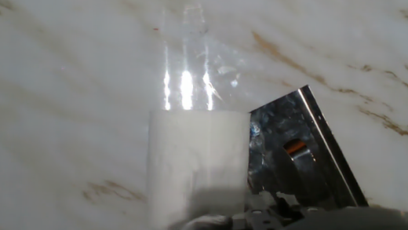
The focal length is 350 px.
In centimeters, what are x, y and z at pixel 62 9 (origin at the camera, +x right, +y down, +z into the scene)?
(-15.1, -11.3, 39.0)

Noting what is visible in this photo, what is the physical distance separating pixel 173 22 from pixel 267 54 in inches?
4.23

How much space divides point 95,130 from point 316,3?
27.7 centimetres

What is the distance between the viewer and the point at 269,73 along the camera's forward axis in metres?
0.387

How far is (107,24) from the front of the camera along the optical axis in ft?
1.277

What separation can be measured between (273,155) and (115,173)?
0.556 feet

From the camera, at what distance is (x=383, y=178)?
38.4 centimetres

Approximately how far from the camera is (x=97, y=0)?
1.282 ft

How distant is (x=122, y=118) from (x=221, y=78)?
0.380 ft

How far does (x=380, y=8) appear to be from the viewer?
15.48 inches

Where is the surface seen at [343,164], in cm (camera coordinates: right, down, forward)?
(14.8, 5.3, 37.5)

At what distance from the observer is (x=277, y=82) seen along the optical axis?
1.269 ft

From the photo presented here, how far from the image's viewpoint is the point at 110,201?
377mm

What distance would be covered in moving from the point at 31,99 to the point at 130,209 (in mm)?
157

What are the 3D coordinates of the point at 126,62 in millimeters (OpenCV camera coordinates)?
(-83, -57, 387)

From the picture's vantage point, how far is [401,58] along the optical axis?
39.1cm

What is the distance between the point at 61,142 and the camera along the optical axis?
0.381 metres

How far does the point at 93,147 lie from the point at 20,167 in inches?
3.05
